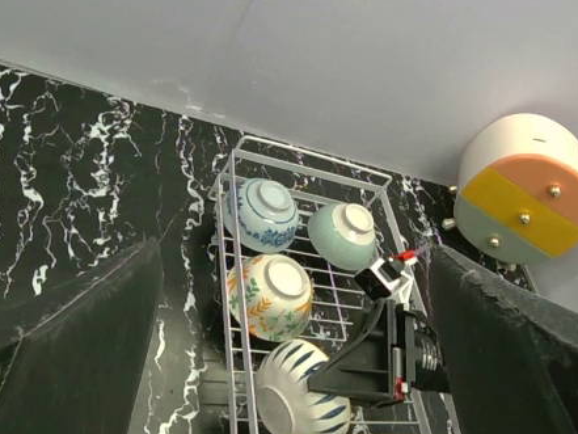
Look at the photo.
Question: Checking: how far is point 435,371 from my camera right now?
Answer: Roughly 535 mm from the viewpoint.

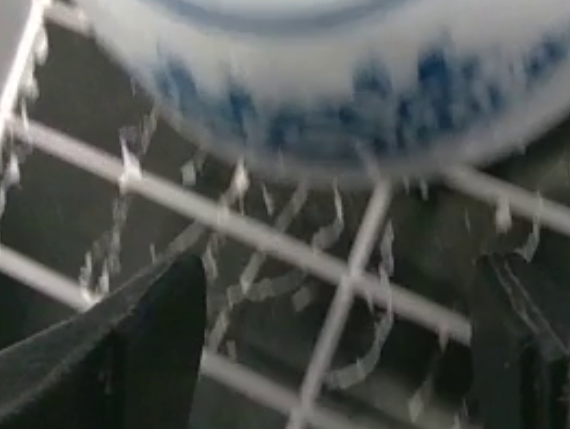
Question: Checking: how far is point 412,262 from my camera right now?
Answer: Roughly 200 mm from the viewpoint.

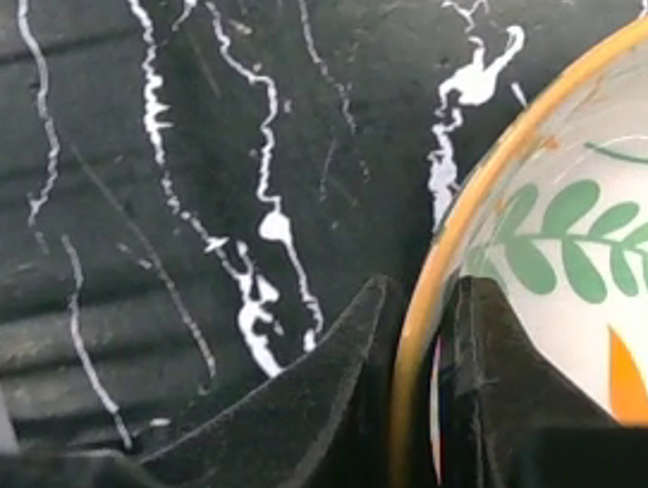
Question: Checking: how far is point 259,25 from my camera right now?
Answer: Roughly 211 mm from the viewpoint.

